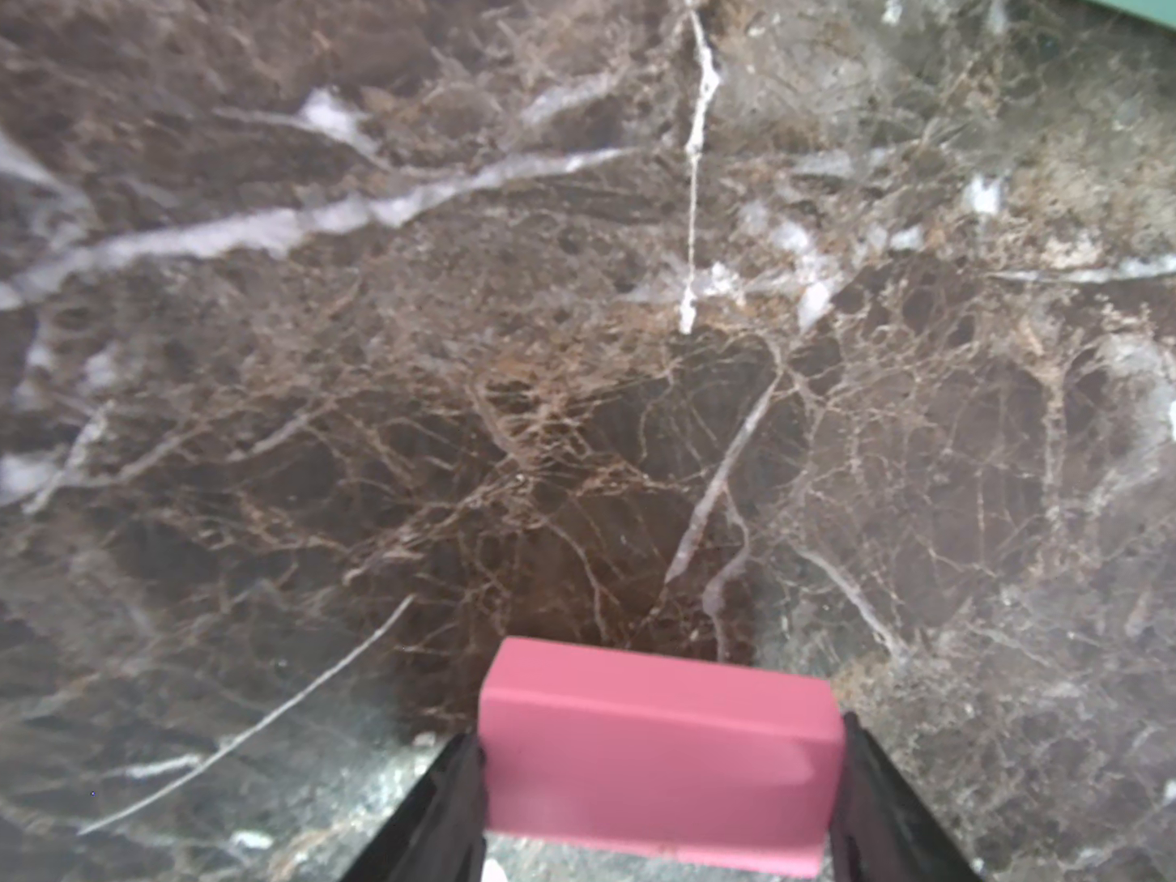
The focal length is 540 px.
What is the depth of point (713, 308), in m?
0.106
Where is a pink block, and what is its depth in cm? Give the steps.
Position in the image: (645, 755)
Opposite edges: (478, 730), (838, 782)
Span in pixels = sqrt((838 - 478)^2 + (782 - 730)^2) = 364 px
Real span ≈ 5.9 cm
Distance = focal length * real span / span in pixels = 540 * 5.9 / 364 = 8.8 cm
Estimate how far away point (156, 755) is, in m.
0.096
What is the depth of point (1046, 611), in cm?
13.5
